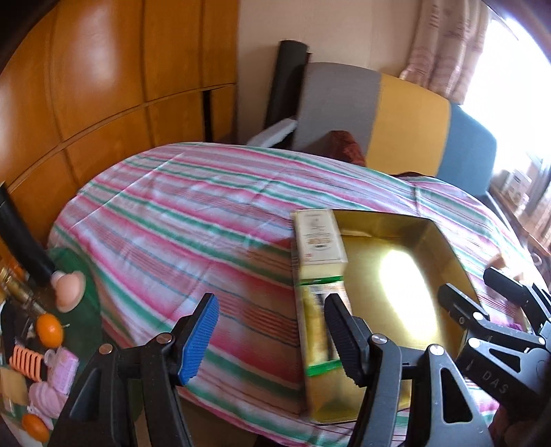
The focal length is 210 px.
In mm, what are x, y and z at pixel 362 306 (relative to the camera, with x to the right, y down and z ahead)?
(122, 89, 252)

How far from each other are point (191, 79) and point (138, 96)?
341 millimetres

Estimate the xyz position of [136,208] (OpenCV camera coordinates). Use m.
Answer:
(-0.285, -0.068, 0.382)

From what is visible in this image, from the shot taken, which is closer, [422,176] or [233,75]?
[422,176]

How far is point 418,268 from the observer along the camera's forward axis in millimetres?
296

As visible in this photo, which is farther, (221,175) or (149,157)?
(149,157)

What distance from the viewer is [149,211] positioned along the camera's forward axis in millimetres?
374

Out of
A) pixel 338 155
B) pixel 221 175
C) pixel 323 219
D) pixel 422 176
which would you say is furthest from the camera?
pixel 338 155

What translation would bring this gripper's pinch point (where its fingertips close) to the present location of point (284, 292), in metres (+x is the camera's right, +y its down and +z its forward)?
(0.017, 0.033, 0.137)

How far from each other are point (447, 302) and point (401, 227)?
0.828 ft

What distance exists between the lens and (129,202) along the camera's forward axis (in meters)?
0.398

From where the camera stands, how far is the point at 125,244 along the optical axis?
30.8 centimetres

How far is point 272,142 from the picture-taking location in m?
0.740

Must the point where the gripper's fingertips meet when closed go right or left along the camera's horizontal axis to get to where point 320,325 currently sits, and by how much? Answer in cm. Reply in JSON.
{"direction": "right", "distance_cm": 5.2}

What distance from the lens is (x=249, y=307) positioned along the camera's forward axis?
0.248m

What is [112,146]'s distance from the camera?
1.834 ft

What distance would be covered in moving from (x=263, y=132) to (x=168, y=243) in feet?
2.060

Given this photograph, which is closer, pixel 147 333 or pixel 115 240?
pixel 147 333

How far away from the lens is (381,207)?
409 mm

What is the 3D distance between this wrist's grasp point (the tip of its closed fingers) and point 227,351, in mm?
125

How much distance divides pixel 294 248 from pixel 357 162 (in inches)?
28.80

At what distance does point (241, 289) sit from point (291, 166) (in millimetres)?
363

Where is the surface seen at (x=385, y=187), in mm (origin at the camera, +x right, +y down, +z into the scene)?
(290, -134, 470)

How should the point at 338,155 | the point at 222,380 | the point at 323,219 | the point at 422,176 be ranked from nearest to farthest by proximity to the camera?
the point at 222,380 → the point at 323,219 → the point at 422,176 → the point at 338,155

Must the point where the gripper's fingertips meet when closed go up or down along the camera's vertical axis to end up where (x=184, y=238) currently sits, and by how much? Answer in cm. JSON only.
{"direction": "up", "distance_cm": 3.7}

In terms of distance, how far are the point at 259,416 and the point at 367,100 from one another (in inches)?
44.26

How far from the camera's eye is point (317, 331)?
201 mm
